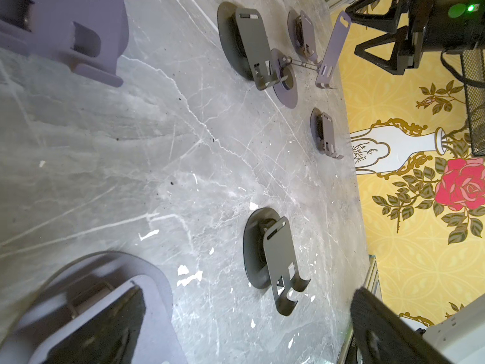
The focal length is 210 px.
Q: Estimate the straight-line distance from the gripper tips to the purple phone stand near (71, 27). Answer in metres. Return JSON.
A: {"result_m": 0.154}
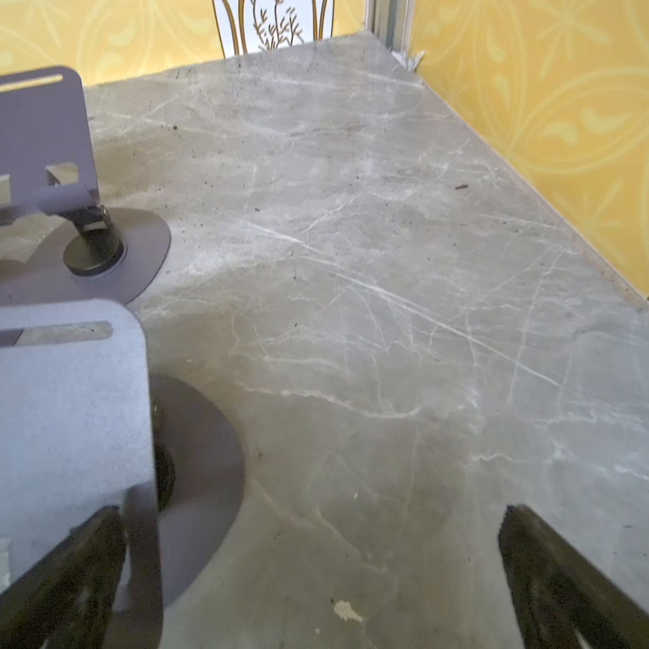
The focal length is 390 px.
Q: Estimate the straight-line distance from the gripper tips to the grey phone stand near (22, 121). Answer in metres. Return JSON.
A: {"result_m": 0.202}
